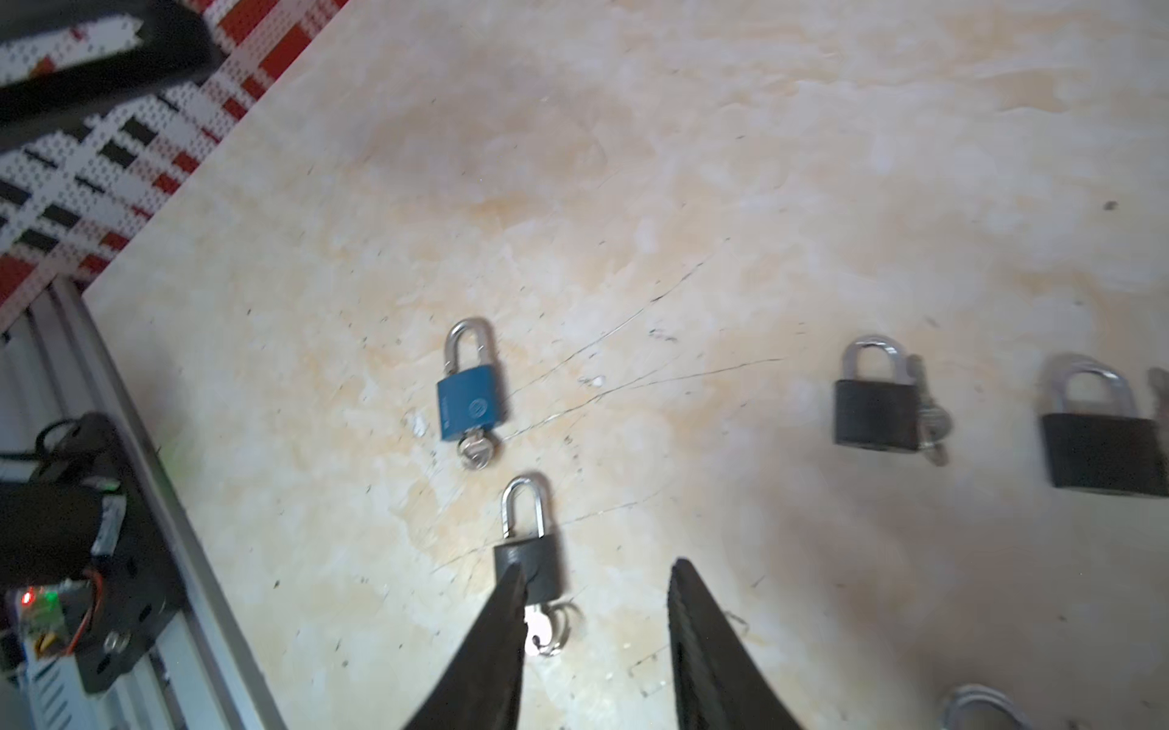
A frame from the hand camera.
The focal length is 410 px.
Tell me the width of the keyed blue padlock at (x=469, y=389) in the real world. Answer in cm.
3.8 cm
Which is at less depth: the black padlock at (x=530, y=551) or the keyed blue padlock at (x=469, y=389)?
the black padlock
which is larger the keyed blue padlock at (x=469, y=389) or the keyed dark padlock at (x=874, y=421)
the keyed blue padlock
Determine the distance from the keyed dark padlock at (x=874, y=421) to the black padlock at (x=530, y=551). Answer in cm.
17.2 cm
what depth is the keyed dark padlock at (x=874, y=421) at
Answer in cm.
18.4 cm
